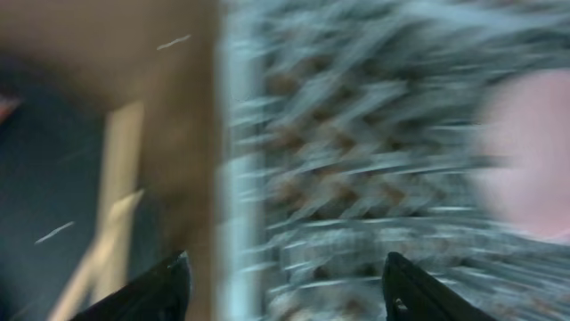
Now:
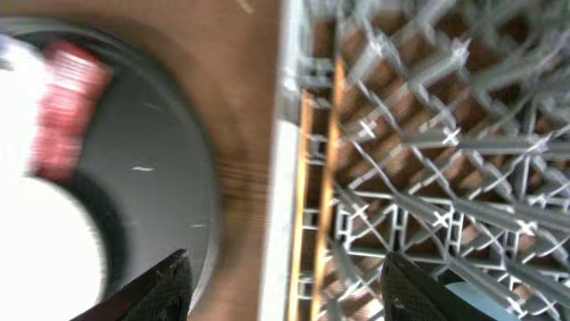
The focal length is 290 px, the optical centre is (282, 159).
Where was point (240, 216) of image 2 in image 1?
hidden
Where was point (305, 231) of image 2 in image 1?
[254, 272]
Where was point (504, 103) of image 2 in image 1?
[404, 133]
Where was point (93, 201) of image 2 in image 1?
out of view
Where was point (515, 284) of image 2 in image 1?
hidden
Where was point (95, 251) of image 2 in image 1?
out of view
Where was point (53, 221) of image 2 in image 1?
out of view
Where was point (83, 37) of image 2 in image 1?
out of view
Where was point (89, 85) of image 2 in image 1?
out of view
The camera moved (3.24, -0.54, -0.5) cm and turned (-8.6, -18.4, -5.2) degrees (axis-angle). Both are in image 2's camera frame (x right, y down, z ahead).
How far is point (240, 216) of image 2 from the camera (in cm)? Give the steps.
In image 1: hidden, so can't triangulate
Depth by eye ~ 29.0 cm
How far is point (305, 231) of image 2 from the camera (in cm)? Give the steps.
In image 1: (254, 272)
Lens distortion: small
Corrected for the turn = (254, 272) rotated by (8.6, 18.4, 5.2) degrees = (339, 227)
Parallax in x = 339 - 305 = 34 px
Pixels from centre = 339 - 282 = 57 px
Depth = (focal length * move right - pixels from centre * move ahead) / parallax = (290 * 3.24 - 57 * (-0.5)) / 34 = (939.6 - (-28.5)) / 34 = 968.1 / 34 = 28.5 cm
